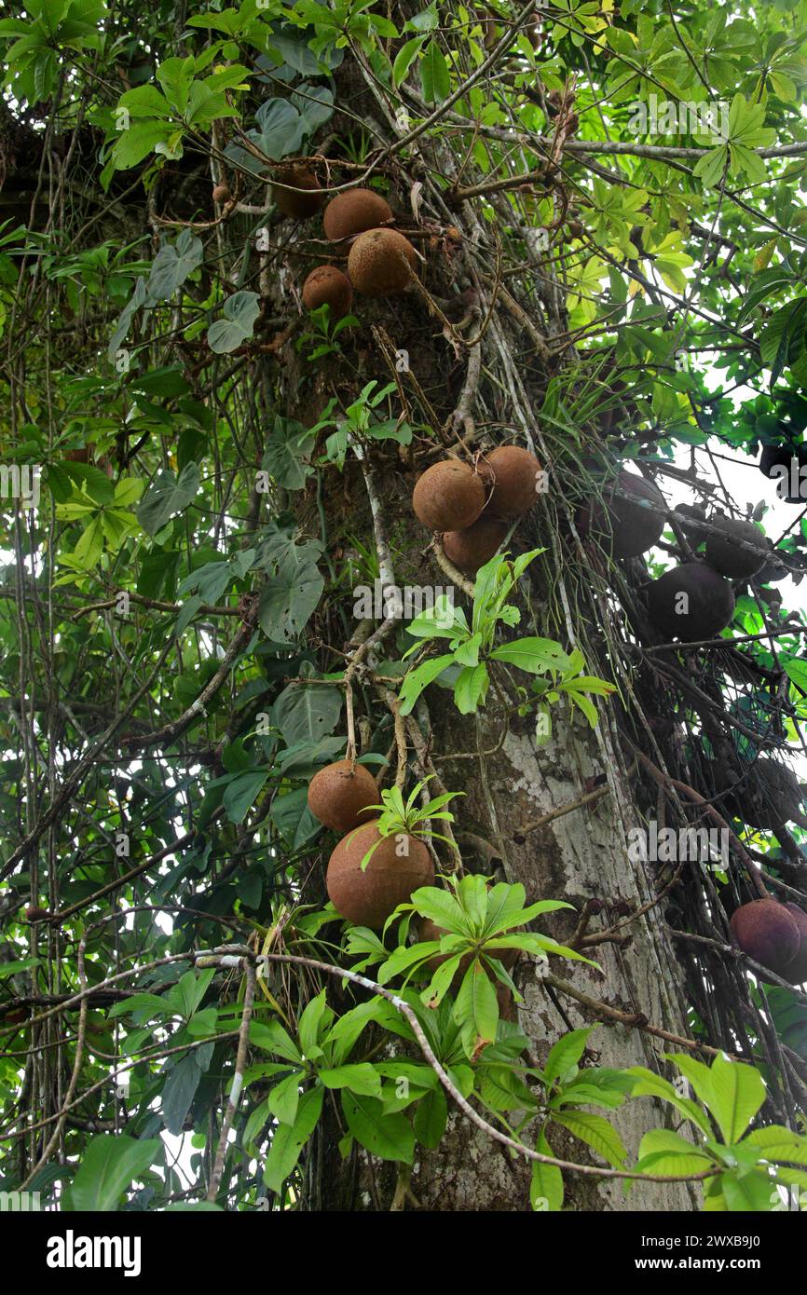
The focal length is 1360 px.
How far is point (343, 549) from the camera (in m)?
2.92
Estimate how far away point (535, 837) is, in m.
2.47
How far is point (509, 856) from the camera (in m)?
2.43
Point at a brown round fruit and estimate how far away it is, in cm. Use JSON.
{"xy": [378, 874], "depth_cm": 215.6}
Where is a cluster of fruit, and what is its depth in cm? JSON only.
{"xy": [345, 223], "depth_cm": 286.7}
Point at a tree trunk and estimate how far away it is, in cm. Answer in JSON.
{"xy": [517, 768], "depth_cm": 253.7}
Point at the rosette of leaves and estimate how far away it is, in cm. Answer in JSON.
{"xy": [473, 940], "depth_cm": 194.8}
